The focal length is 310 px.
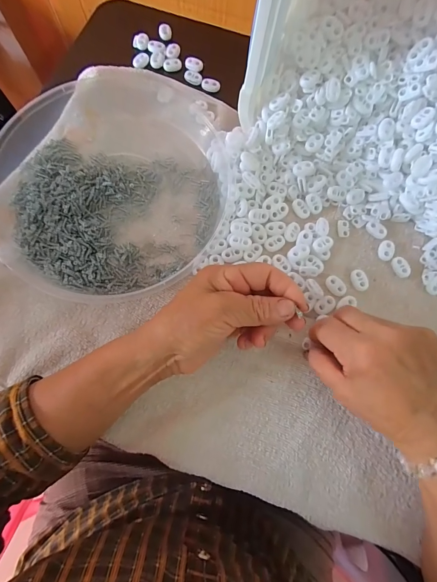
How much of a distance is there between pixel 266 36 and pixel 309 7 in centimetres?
6.8

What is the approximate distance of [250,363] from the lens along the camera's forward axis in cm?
29.1

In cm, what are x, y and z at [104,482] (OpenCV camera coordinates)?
(-14.9, 25.2, 40.9)

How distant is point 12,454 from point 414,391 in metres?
0.277

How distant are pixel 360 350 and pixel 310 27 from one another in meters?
0.304

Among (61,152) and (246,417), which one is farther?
(61,152)

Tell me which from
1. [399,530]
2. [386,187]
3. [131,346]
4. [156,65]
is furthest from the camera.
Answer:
[156,65]

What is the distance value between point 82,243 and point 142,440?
0.191 m

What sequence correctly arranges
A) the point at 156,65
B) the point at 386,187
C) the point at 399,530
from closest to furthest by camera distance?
the point at 399,530 < the point at 386,187 < the point at 156,65

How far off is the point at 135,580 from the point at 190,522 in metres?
0.115

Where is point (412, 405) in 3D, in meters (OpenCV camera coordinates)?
(0.128, 0.076, 0.206)

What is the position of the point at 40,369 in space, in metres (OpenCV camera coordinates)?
(-0.161, 0.071, 0.282)

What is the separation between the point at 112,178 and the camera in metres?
0.326

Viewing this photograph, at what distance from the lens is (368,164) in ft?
1.075

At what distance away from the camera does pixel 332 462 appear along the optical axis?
0.892ft

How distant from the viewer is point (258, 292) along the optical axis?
25.7cm

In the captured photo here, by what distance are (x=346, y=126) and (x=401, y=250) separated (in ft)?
0.460

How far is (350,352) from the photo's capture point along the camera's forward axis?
0.745 ft

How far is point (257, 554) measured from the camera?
0.321 metres

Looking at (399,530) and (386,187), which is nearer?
(399,530)

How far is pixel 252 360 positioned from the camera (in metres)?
0.291

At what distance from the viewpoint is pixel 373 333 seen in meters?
0.226

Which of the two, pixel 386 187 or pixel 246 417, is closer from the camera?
pixel 246 417
